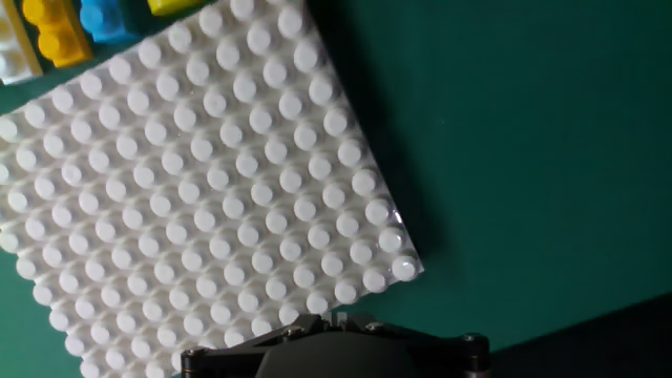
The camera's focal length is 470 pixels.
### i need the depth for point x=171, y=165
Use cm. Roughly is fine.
46 centimeters.

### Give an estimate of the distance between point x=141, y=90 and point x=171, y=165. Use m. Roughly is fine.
0.07 meters.

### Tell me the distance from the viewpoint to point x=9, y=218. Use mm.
485 millimeters.

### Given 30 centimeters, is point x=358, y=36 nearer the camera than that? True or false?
False.

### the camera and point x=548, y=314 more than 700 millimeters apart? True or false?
False.

